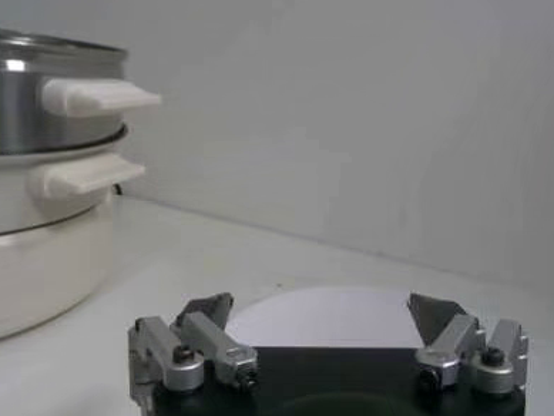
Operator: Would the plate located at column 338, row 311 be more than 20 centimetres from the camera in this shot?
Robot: Yes
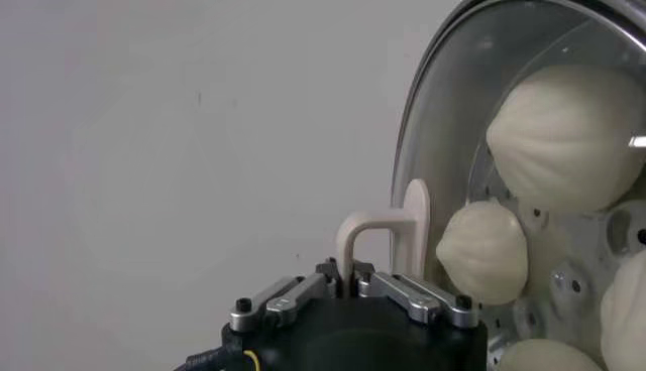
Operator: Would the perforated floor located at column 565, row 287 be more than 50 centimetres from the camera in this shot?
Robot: No
